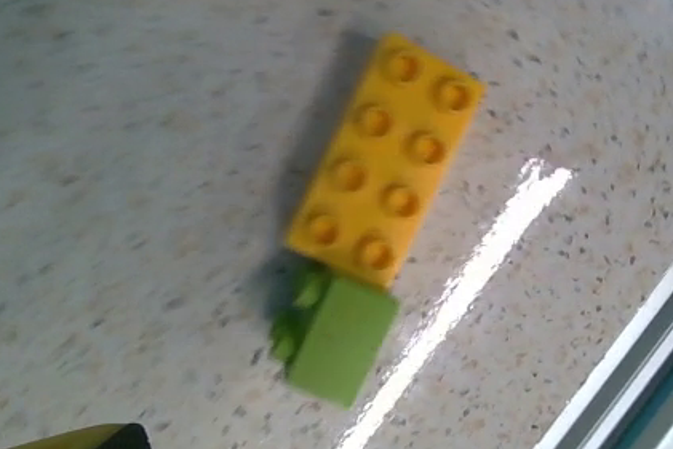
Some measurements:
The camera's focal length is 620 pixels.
Prompt: Is the width of the small green cube at [328, 339] small enough for fingers that open to 2 inches? Answer yes or no.
Response: Yes

Prompt: Tell me whether the yellow lego at [373, 187] needs to go down or up in the image to reach the small green cube at [328, 339].
Response: Down

Prompt: Is the yellow lego at [373, 187] too wide for gripper fingers that max out at 3 inches? Answer yes or no.
Response: No

